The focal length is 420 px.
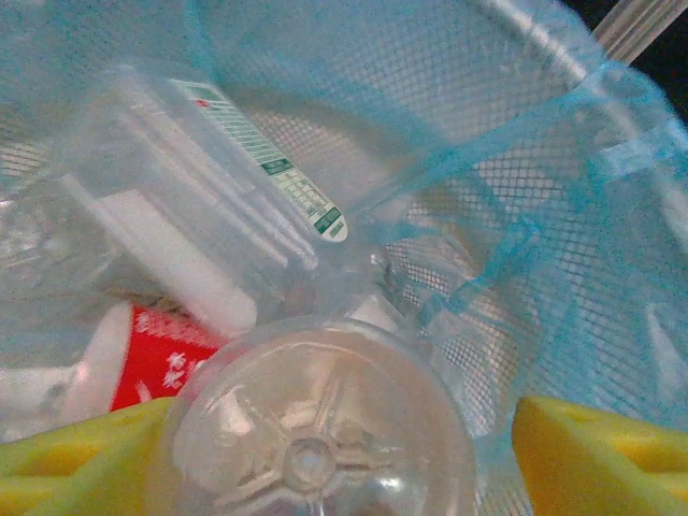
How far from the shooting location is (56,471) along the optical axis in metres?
0.071

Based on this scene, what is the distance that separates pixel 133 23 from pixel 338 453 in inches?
6.90

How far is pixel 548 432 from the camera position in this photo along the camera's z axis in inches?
3.11

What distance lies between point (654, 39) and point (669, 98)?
0.206 feet

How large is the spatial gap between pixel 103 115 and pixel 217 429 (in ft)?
0.401

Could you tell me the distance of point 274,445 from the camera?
82mm

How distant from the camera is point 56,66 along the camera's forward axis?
0.540ft

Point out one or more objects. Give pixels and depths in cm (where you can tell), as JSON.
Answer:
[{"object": "clear bottle", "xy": [313, 420]}, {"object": "red label", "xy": [162, 369], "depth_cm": 12.5}]

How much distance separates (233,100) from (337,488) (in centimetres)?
18.0

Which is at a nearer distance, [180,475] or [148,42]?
[180,475]

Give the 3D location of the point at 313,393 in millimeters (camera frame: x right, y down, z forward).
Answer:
(-7, 28, 88)

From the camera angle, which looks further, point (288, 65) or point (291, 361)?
point (288, 65)

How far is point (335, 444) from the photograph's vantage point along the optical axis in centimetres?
8.4

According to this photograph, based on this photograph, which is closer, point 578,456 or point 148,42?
point 578,456

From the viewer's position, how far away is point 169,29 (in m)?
0.171

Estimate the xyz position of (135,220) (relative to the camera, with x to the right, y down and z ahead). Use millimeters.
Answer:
(-71, -14, 141)

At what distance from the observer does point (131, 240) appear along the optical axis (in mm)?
139

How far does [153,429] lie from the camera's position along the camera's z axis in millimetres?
78
